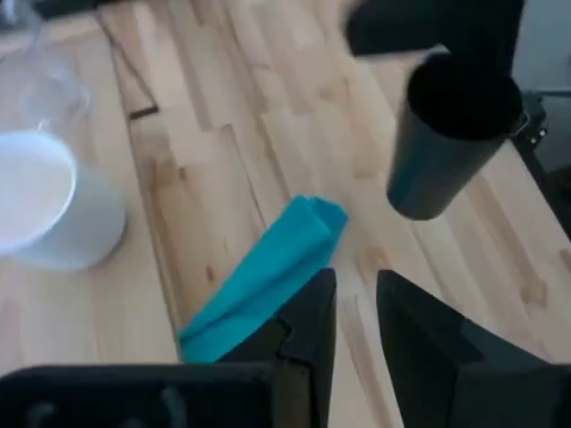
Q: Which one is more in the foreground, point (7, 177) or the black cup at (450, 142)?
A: black cup at (450, 142)
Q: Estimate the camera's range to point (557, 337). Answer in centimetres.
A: 42.7
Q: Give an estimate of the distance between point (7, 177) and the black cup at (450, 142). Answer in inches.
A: 12.5
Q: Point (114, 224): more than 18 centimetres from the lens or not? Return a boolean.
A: True
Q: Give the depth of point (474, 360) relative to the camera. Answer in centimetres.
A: 5.6
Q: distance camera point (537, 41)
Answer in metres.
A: 1.470
